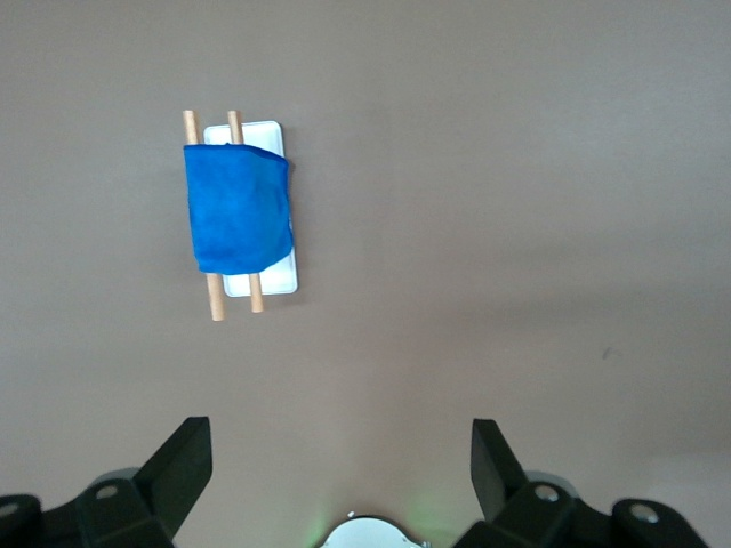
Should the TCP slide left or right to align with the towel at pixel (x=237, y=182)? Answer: left
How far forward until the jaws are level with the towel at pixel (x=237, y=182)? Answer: 14.2 inches
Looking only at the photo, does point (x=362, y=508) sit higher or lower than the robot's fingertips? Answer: lower
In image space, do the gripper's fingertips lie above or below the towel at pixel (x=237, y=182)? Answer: below
